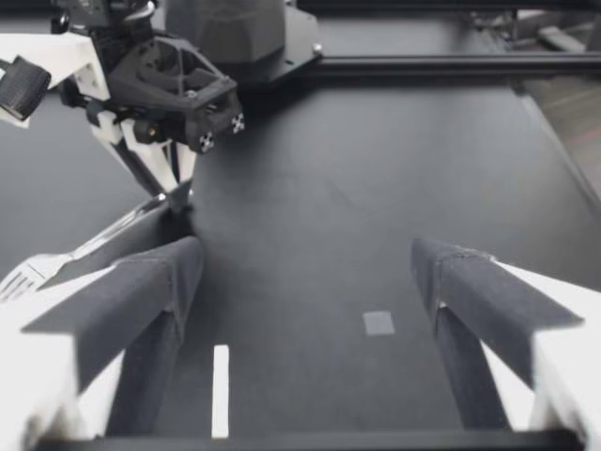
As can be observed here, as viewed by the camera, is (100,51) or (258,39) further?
(258,39)

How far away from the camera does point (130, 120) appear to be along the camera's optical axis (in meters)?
0.389

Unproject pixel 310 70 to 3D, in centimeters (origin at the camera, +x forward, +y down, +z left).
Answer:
(62.2, -15.7, 0.9)

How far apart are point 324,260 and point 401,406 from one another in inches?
4.93

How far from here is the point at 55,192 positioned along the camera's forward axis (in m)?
0.484

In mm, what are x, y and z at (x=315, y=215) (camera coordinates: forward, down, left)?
(477, -5, 3)

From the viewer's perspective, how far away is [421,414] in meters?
0.356

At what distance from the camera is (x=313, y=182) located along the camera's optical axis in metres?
0.506

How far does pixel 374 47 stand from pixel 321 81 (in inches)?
3.85

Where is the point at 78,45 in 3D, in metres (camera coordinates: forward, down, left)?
(0.332, -0.098, 0.134)

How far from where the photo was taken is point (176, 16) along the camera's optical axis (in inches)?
22.53

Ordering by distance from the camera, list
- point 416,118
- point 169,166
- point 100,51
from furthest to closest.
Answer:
1. point 416,118
2. point 169,166
3. point 100,51

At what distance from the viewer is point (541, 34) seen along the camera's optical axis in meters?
2.094

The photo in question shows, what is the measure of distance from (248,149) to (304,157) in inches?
2.01

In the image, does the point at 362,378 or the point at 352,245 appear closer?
the point at 362,378

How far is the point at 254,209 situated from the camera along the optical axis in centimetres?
47.8

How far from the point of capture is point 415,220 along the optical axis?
0.478 meters

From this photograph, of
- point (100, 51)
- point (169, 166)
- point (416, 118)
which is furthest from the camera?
point (416, 118)

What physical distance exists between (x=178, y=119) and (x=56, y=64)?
0.263 feet

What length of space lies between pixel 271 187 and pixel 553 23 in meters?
1.940

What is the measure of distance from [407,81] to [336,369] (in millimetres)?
361

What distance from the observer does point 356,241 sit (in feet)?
1.503

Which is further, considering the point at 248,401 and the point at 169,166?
the point at 169,166
